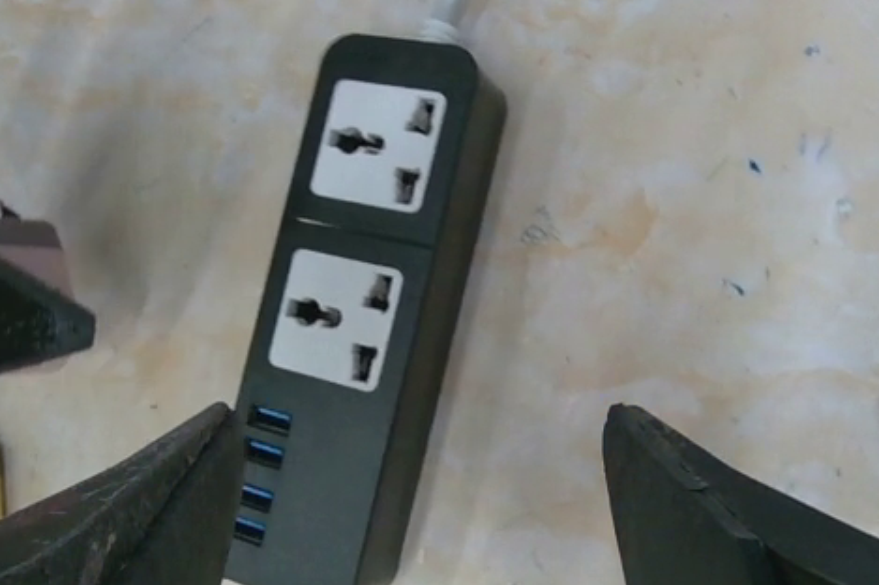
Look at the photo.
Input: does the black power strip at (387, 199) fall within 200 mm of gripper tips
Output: yes
